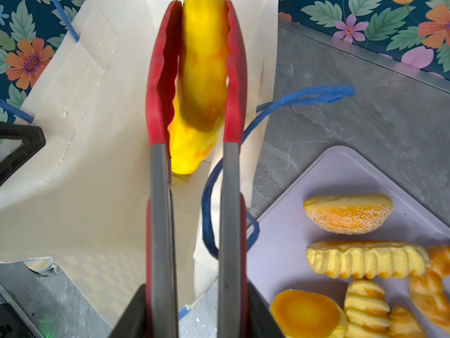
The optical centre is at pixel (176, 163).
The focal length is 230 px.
Q: how far is the small yellow bun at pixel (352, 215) from the camera along each axis (x right, y down, z forward)? give three numbers in mm.
A: (211, 69, 317)
